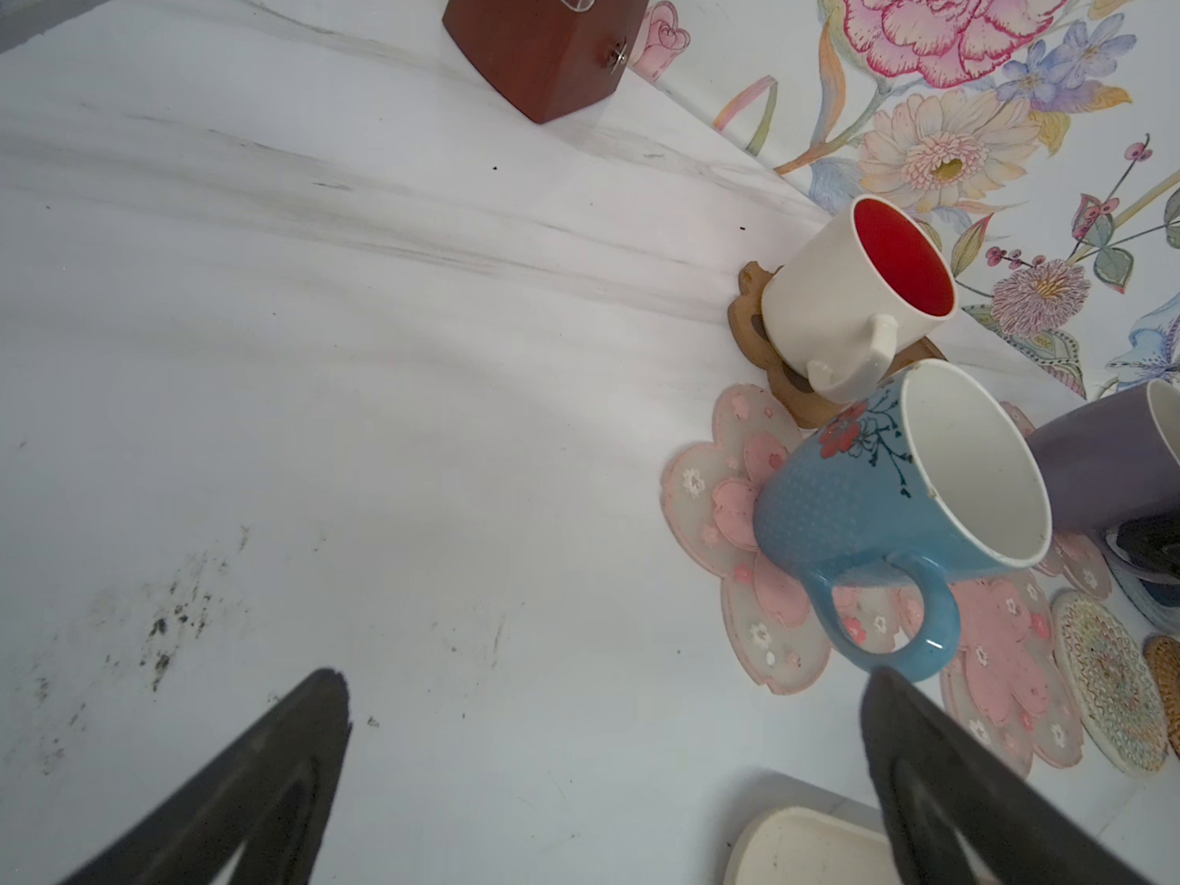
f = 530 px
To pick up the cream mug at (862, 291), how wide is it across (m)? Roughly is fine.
0.08 meters

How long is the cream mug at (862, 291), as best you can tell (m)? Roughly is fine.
0.11 meters

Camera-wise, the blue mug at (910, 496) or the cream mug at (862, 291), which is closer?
The blue mug

